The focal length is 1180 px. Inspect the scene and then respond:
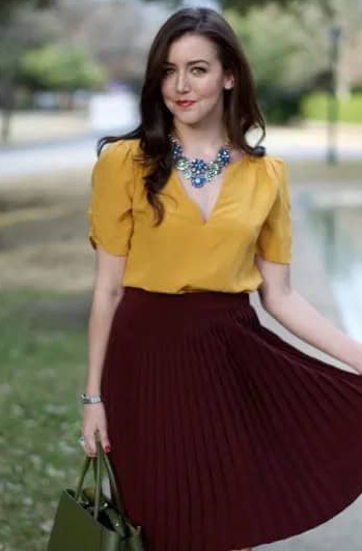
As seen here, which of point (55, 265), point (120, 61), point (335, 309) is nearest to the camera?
point (335, 309)

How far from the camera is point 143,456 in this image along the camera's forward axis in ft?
8.05

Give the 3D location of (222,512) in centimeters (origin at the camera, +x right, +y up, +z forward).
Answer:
(9, -49, 243)

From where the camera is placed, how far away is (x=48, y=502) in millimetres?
4370

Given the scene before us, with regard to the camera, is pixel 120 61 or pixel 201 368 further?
pixel 120 61

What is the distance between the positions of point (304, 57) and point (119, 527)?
169ft

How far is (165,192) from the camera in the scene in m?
2.44

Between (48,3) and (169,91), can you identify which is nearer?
(169,91)

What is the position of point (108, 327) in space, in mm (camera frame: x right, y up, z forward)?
(-155, -112, 2524)

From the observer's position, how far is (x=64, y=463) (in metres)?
4.95

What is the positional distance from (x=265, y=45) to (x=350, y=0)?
497 centimetres

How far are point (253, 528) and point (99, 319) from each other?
0.54 m

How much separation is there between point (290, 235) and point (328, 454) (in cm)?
49

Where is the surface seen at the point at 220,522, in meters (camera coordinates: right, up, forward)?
(0.08, -0.51, 2.43)

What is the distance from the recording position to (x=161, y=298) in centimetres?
246

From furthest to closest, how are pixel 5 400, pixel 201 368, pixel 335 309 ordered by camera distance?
pixel 335 309, pixel 5 400, pixel 201 368

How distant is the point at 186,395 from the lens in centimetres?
244

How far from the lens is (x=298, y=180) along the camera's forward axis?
2423 cm

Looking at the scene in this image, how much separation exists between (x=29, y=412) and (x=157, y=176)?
12.1ft

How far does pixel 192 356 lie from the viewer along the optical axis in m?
2.45

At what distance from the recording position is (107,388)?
99.2 inches

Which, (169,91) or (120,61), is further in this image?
(120,61)

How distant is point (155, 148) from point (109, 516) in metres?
0.78
